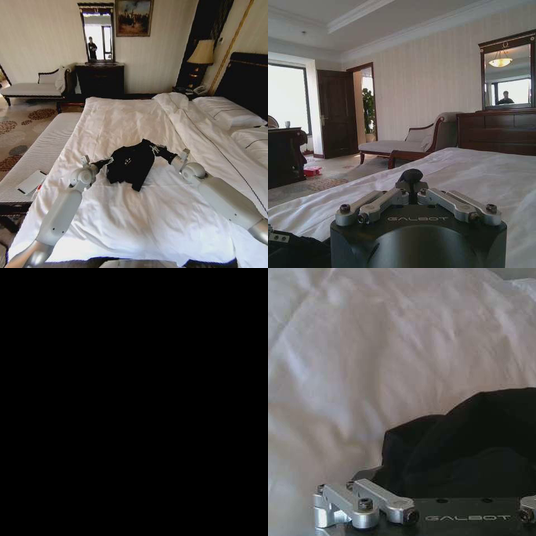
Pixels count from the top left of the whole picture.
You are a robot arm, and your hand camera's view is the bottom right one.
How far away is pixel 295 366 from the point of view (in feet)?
0.909

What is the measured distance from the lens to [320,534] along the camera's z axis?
16.9 centimetres

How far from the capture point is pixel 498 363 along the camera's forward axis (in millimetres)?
534

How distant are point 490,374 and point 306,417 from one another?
320 millimetres

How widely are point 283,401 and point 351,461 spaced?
2.70 inches

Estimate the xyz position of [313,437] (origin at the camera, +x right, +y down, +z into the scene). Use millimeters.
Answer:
(-64, 26, 237)

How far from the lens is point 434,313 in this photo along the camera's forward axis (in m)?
0.544

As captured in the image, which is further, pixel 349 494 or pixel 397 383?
pixel 397 383

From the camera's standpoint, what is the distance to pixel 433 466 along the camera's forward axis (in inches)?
9.46

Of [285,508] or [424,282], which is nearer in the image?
[285,508]

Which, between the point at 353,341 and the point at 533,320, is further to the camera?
the point at 533,320

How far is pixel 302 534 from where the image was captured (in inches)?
7.15

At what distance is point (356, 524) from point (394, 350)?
0.933ft

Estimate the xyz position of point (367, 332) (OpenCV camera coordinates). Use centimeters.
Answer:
(-4.0, -8.4, 37.9)

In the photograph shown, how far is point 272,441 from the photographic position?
0.216 metres

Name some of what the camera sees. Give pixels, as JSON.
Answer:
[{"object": "black cloth", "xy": [535, 437]}]

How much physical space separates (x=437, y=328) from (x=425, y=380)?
0.157m

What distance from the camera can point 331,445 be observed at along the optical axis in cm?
24.1
